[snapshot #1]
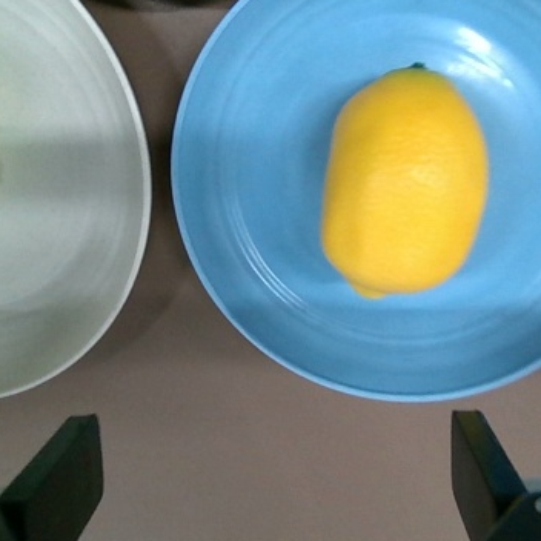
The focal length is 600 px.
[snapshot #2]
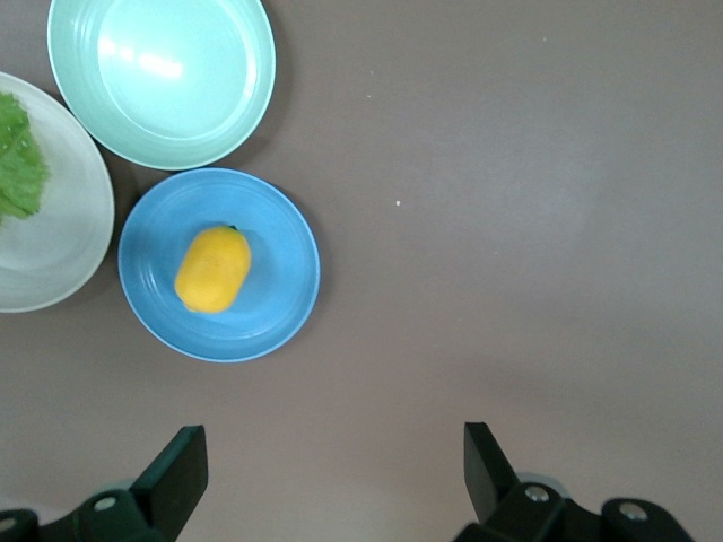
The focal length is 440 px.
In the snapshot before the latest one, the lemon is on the right.
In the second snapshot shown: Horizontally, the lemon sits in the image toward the left.
